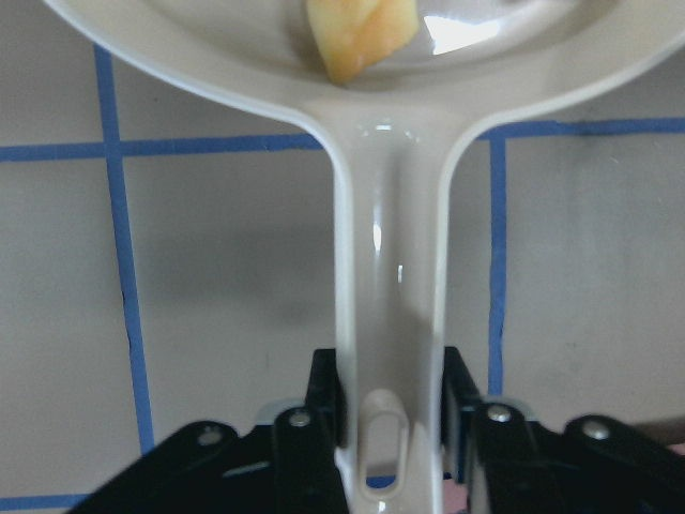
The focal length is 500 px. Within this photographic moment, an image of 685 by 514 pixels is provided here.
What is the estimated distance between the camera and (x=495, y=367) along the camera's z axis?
1.114 ft

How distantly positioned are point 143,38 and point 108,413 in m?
0.27

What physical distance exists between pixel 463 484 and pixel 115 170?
28.0cm

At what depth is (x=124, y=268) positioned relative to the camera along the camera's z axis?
12.62 inches

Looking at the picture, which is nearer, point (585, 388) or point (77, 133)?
point (77, 133)

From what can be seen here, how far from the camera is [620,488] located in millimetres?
97

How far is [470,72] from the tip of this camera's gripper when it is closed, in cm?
11.6

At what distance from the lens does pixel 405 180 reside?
15.1cm

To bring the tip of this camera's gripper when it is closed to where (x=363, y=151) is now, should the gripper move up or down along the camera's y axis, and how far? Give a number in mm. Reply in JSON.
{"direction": "up", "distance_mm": 70}

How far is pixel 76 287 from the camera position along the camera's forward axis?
321 millimetres

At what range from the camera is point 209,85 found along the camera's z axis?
0.15m

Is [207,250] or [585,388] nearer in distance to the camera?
[207,250]

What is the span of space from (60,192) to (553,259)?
1.048 feet

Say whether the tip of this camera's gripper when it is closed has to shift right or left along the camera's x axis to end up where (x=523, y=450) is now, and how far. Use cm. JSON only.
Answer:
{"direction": "right", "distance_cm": 2.2}

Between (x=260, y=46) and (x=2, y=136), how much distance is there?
0.22 meters

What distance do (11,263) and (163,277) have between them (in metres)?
0.10

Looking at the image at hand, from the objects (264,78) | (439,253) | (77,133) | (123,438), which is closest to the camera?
(439,253)

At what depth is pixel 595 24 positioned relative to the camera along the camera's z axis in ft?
0.59

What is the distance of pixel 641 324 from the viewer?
33.9 cm

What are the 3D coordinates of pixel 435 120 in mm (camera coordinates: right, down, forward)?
(25, -41, 151)

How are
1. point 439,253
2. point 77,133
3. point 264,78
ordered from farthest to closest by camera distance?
point 77,133 → point 264,78 → point 439,253

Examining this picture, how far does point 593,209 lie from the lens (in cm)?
32.7

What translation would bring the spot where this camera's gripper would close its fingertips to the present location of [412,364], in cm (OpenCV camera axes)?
(0.7, -0.6, -0.8)

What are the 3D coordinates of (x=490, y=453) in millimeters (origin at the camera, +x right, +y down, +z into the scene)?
(27, 39, 98)

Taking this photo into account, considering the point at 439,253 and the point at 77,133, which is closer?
the point at 439,253

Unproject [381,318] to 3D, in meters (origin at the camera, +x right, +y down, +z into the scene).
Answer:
(0.009, 0.019, 0.152)

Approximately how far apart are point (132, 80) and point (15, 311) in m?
0.17
